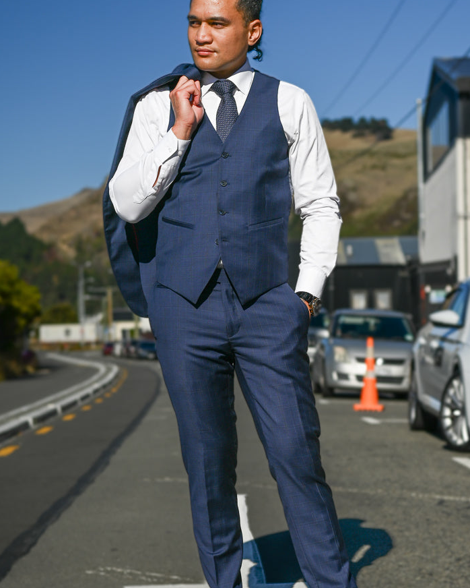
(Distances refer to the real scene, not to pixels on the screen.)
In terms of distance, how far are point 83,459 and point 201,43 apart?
667 cm

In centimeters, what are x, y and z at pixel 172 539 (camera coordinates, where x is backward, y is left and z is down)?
(-568, 33, 128)

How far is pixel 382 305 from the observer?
45.5 m

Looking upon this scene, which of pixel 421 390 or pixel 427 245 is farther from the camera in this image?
pixel 427 245

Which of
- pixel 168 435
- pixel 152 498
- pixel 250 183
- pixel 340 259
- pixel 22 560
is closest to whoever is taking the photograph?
pixel 250 183

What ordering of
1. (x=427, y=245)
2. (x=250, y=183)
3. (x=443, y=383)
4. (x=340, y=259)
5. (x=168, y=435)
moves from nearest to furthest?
1. (x=250, y=183)
2. (x=443, y=383)
3. (x=168, y=435)
4. (x=427, y=245)
5. (x=340, y=259)

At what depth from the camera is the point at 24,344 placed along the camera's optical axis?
4191 centimetres

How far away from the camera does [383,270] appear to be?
45.1 m

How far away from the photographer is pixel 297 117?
3391 mm

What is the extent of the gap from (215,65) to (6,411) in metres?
12.7

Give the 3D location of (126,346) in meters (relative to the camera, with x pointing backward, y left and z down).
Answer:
(-78.62, 7.77, 3.75)

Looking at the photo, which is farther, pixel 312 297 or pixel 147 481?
pixel 147 481

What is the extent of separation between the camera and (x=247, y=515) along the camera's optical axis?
633cm

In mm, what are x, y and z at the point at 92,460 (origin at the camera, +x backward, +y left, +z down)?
(-9425, 1228, 1438)

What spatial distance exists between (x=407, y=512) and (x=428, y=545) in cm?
94

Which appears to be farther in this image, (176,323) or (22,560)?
(22,560)

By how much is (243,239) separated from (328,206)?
0.36m

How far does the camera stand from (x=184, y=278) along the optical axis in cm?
330

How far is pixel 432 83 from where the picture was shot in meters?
39.3

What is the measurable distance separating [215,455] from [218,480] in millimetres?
82

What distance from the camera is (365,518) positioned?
6064mm

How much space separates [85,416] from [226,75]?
12.3 metres

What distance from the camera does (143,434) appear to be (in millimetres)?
11983
